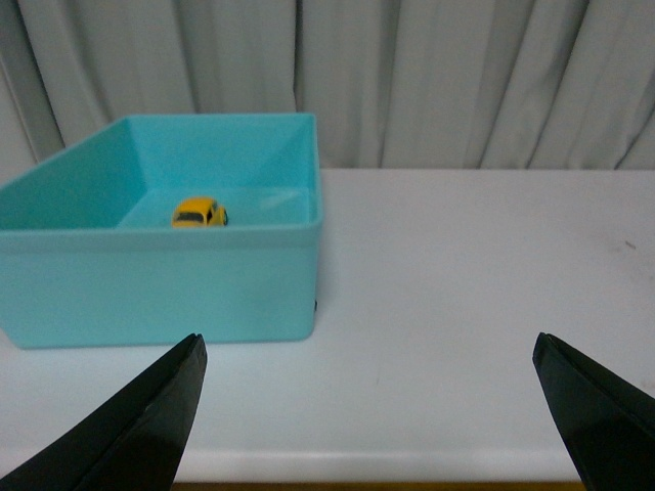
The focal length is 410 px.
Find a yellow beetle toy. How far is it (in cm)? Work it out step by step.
Location: (200, 212)
Edges: (173, 213), (225, 211)
Size in the image = sqrt((225 - 173)^2 + (213 - 211)^2) = 52 px
Actual size ≈ 6.1 cm
Distance from the camera = focal length * actual size / size in the image = 410 * 6.1 / 52 = 48.1 cm
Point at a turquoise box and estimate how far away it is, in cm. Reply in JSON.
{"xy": [164, 286], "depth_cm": 28.7}
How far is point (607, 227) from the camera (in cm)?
53.0
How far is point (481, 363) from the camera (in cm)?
32.0
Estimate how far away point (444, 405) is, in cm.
28.5
